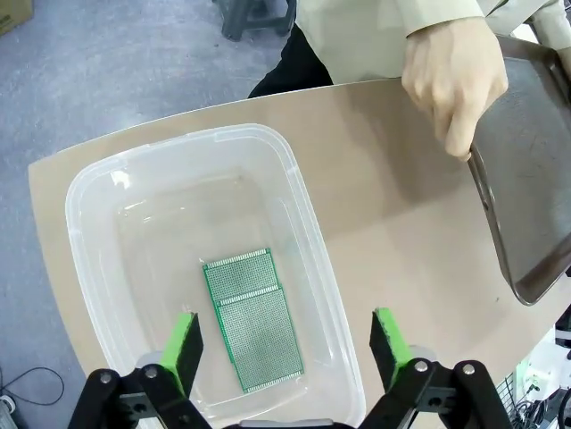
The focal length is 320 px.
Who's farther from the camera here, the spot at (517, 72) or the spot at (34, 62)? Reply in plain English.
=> Farther: the spot at (34, 62)
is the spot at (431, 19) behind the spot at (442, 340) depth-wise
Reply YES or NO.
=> NO
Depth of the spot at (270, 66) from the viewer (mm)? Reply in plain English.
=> Approximately 1321 mm.
